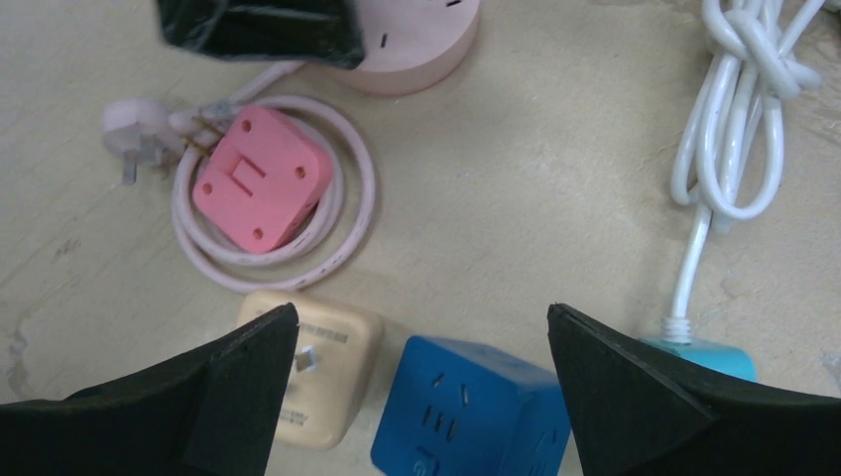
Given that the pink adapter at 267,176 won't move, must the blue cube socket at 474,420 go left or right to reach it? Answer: Left.
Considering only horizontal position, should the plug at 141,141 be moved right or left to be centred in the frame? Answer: Right.
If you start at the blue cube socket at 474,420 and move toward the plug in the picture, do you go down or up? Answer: Up.
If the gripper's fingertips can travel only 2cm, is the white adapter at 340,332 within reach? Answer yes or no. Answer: No.
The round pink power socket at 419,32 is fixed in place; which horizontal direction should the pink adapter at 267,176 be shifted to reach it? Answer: Right.
